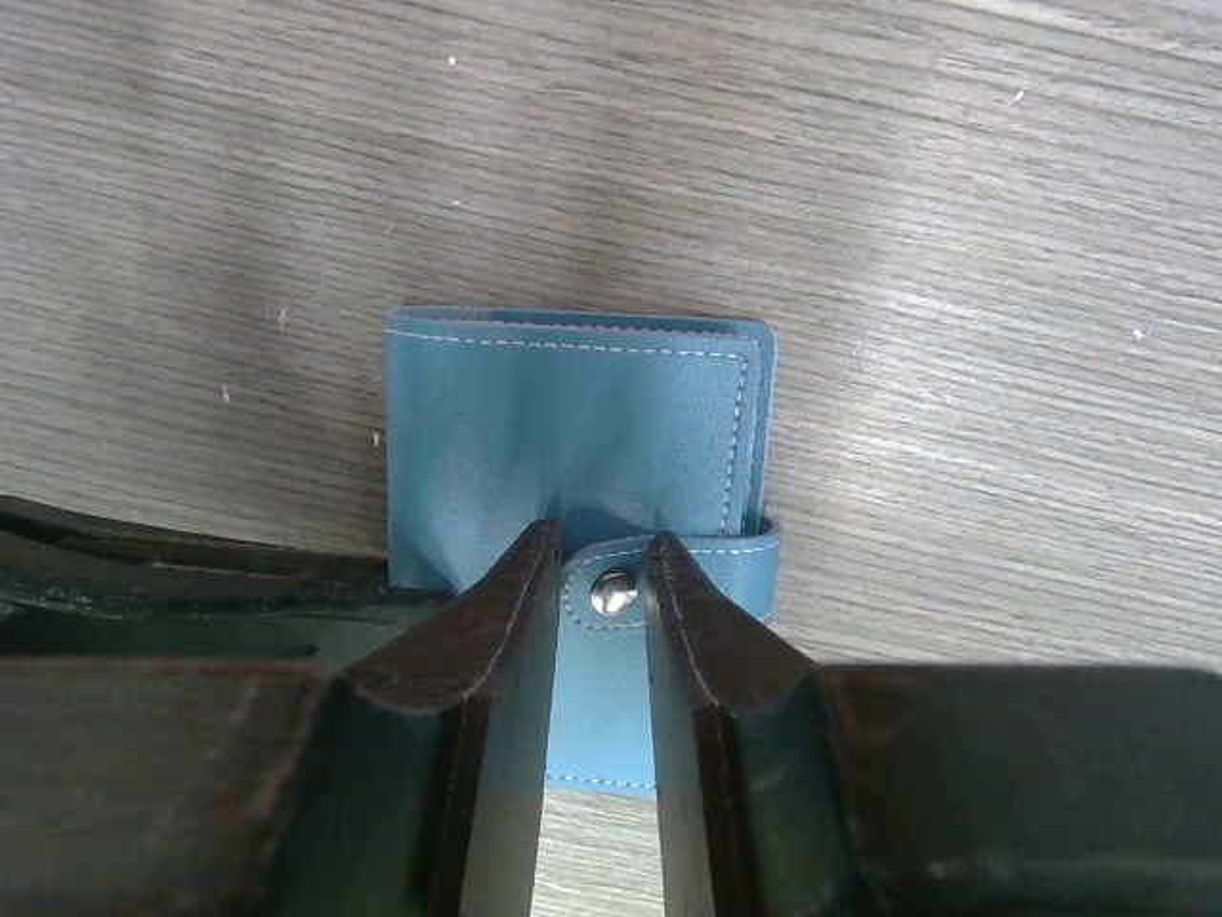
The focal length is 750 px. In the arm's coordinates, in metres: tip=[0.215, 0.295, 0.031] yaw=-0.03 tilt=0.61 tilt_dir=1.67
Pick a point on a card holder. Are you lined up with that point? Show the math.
Card holder: pixel (573, 430)
Spot straight below the gripper: (601, 542)
Gap right in the image ≈ -0.005 m
Gap up in the image ≈ 0.023 m
Image right, in the arm's axes = (cos(yaw), sin(yaw)) = (cos(-0.03), sin(-0.03)) = (1.000, -0.030)
Image up, in the arm's axes = (-sin(yaw), cos(yaw)) = (0.030, 1.000)
Move = gap right * image right + gap up * image up = -0.005 * (1.000, -0.030) + 0.023 * (0.030, 1.000) = (-0.004, 0.023) m
Target = tip + move = (0.215, 0.295) + (-0.004, 0.023) = (0.211, 0.318) m
Distance to move = sqrt((-0.004)^2 + 0.023^2) = 0.023 m
Lined up (within 0.02 m)? 0.023 >= 0.02, so no
